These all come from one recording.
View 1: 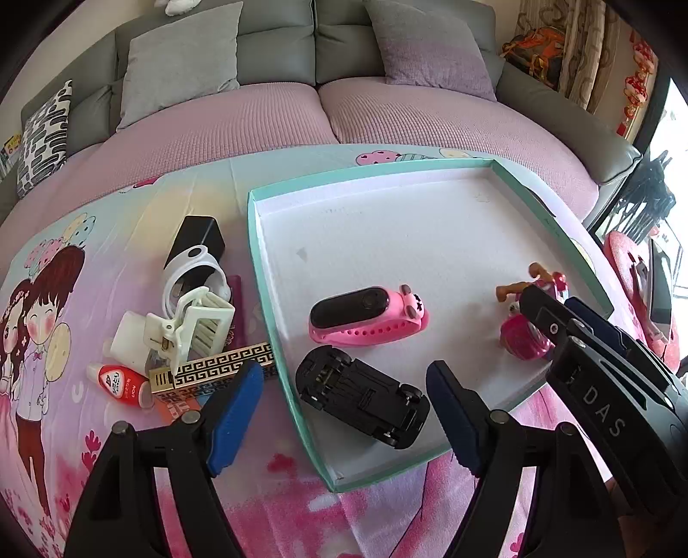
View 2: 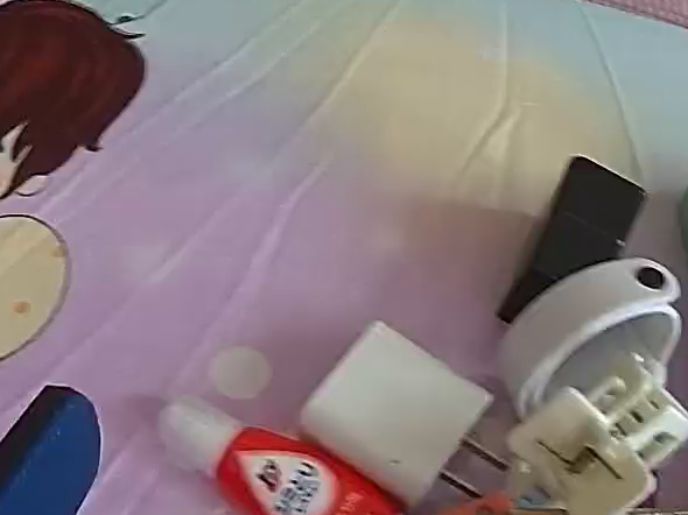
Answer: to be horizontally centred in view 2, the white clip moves left.
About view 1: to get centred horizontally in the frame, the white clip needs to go right.
